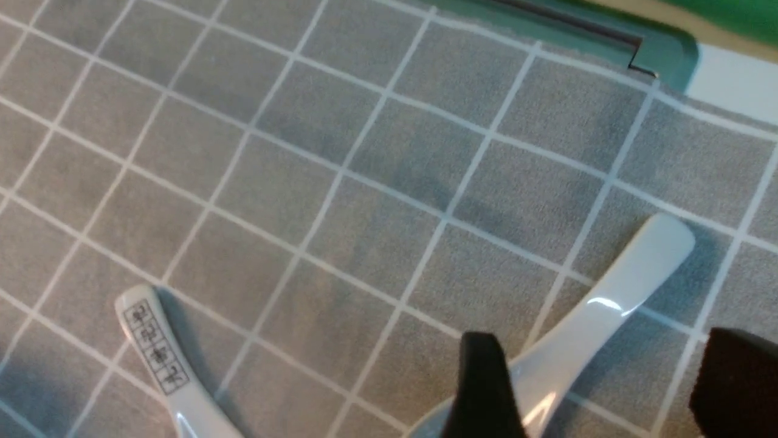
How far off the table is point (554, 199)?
0.0 centimeters
